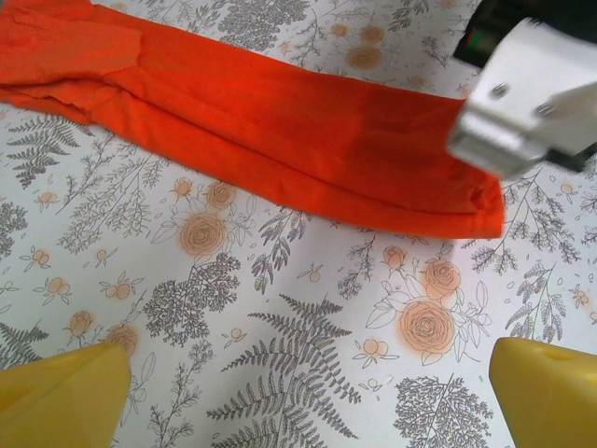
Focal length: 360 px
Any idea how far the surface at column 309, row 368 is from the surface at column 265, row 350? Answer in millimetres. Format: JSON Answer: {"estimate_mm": 34}
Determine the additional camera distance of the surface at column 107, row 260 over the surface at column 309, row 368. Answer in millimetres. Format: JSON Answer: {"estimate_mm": 51}
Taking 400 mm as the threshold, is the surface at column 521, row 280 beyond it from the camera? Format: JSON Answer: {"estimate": false}
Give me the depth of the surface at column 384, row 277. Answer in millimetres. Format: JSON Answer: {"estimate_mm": 283}
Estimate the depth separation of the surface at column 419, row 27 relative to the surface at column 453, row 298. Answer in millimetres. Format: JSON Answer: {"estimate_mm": 142}
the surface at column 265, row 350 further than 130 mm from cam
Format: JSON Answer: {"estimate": true}
